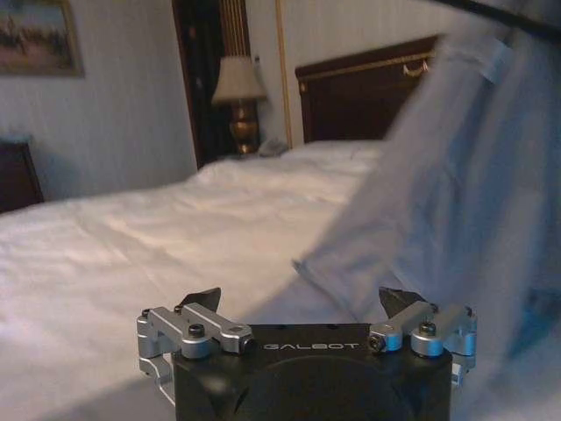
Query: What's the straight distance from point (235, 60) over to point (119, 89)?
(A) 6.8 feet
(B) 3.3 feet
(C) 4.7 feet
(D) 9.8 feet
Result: C
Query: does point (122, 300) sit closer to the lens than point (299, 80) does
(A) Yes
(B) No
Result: A
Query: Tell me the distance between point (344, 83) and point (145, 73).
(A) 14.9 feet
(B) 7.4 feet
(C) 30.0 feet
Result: B
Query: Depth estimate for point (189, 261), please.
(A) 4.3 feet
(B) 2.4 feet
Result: B
